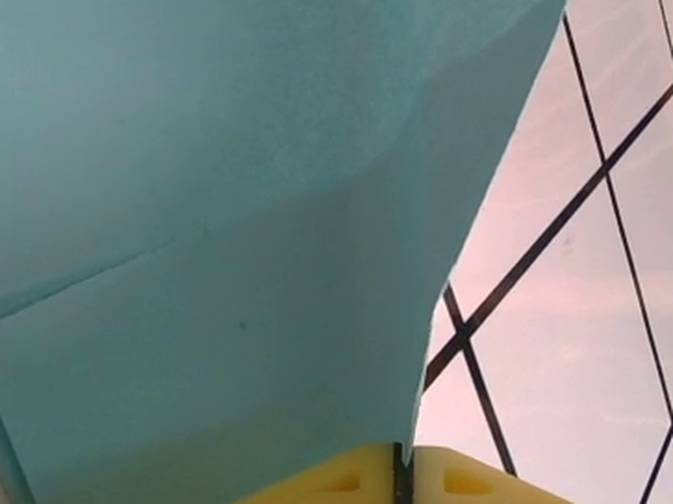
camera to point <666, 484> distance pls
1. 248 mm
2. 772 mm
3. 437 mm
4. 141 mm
1
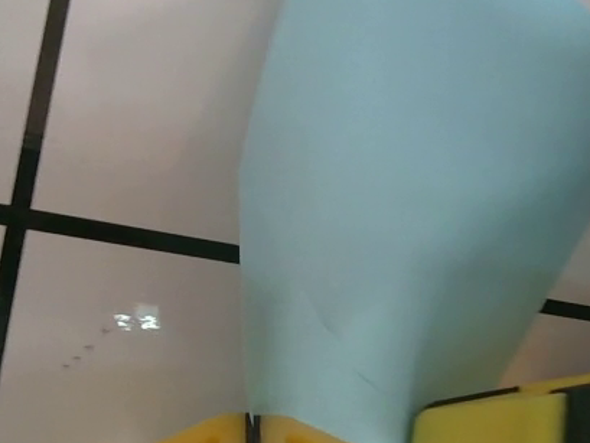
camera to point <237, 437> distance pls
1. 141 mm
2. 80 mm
2
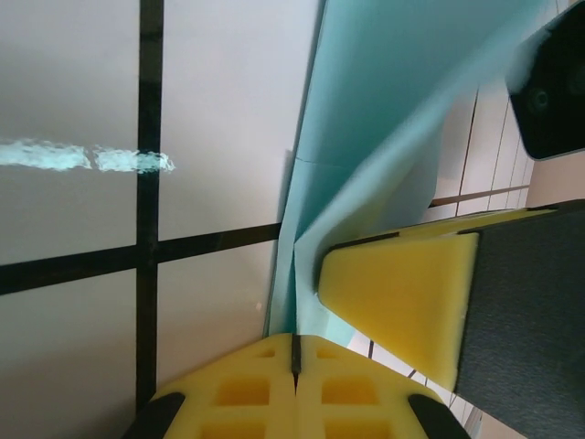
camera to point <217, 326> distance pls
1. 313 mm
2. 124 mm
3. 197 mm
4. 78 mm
4
